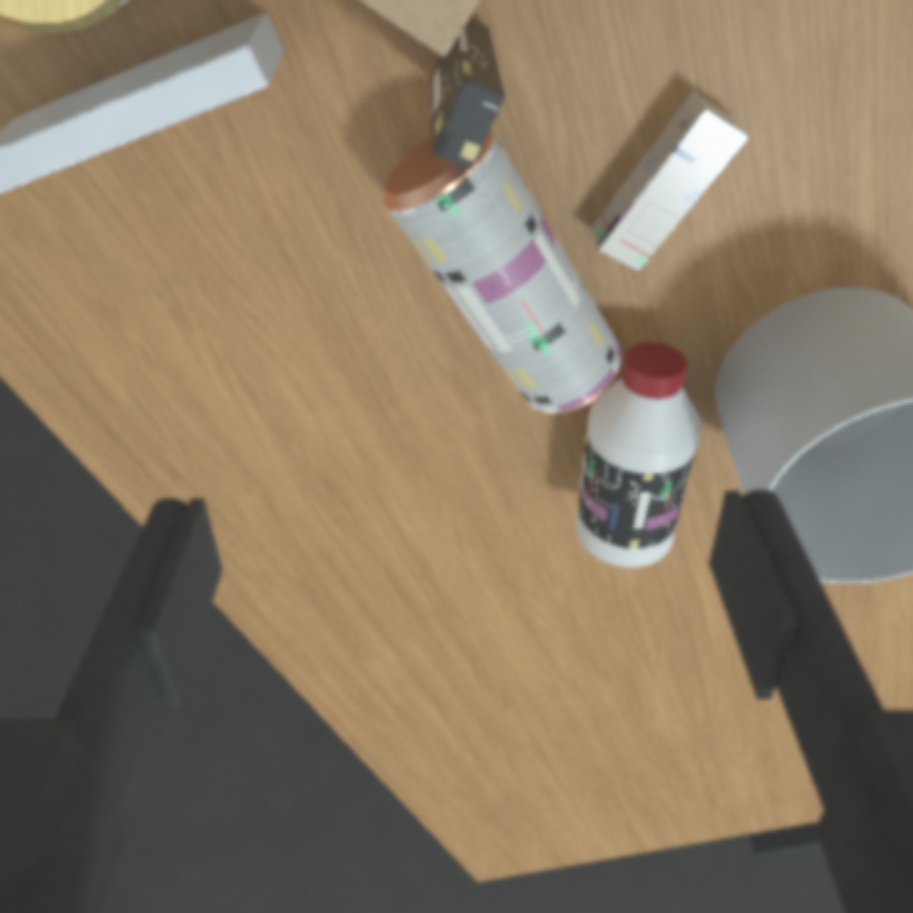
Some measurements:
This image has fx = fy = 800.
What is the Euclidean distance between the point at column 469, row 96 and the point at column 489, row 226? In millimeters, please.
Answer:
69 mm
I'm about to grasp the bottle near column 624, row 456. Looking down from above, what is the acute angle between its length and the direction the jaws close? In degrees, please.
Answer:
89 deg
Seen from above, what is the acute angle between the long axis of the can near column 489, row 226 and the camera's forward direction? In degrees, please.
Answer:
29 deg
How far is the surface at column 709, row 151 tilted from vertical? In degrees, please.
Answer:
90 deg
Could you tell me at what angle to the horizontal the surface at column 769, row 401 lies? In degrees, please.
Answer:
87 deg
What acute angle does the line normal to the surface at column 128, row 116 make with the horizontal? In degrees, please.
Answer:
90 deg
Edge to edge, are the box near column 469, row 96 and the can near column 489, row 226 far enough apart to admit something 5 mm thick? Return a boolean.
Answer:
True
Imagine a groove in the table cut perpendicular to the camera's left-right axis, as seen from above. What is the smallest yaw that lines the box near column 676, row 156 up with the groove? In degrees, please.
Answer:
32 deg
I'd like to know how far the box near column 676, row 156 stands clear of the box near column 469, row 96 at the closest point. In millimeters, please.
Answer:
85 mm
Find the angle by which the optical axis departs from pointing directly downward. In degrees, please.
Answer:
44 deg
